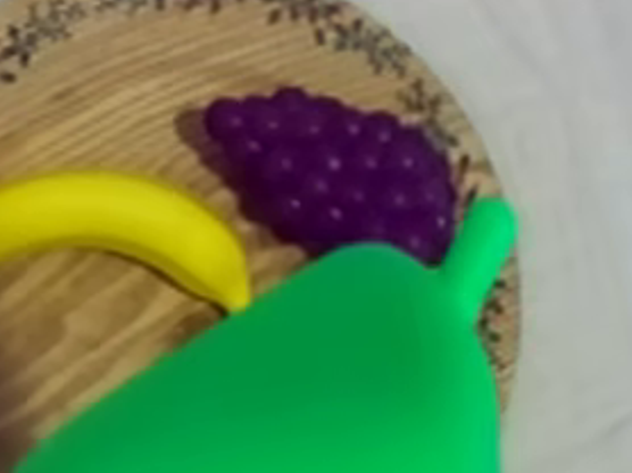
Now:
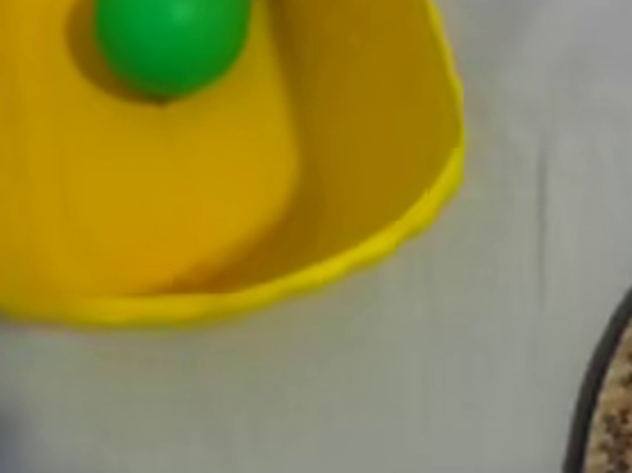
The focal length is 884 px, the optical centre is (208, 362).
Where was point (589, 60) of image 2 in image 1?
out of view
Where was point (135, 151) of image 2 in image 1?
out of view
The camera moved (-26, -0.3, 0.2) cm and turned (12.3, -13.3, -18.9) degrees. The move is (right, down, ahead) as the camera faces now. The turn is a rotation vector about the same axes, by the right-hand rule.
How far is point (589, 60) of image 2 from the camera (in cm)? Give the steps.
In image 1: out of view, so can't triangulate
Depth by eye ≈ 42.1 cm
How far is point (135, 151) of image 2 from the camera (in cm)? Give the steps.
In image 1: out of view, so can't triangulate
Depth by eye ≈ 37.8 cm
